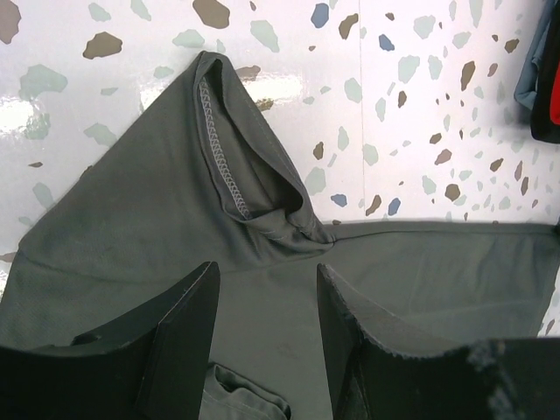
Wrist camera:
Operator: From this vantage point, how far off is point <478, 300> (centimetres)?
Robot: 37.9 cm
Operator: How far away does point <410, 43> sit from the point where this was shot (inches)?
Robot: 10.0 in
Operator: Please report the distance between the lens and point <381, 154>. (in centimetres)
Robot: 26.8 cm
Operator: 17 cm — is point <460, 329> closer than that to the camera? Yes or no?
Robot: no
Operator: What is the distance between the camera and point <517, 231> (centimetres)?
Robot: 37.8 cm
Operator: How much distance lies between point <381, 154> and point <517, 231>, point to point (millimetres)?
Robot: 225 mm
